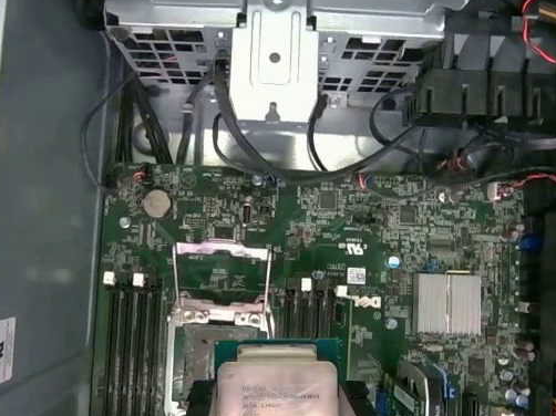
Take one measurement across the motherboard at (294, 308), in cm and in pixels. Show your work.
True span ~ 30.5 cm
Edge pixels: (97, 302), (524, 316)
Span in the image = sqrt((524 - 97)**2 + (316 - 302)**2) = 427 px
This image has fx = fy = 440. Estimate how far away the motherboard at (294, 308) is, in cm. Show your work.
Depth = focal length * true span / span in the image = 440 * 30.5 / 427 = 31.4 cm
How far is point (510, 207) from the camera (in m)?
0.32
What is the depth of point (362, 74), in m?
0.30
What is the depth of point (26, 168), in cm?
21.3
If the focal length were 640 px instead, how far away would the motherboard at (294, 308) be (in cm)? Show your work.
Depth = focal length * true span / span in the image = 640 * 30.5 / 427 = 45.7 cm
